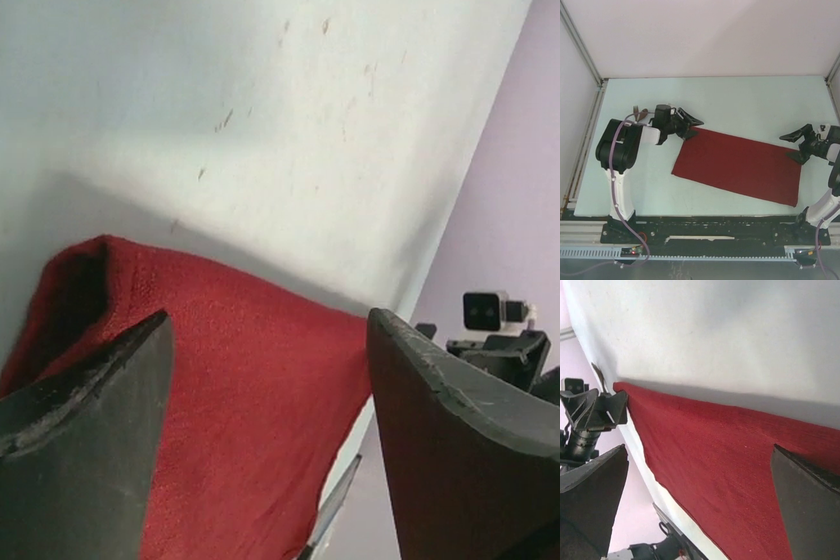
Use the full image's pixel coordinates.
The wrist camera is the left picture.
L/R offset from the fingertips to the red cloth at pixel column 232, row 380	left by 11 millimetres
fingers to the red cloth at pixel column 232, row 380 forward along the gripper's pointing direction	15 millimetres
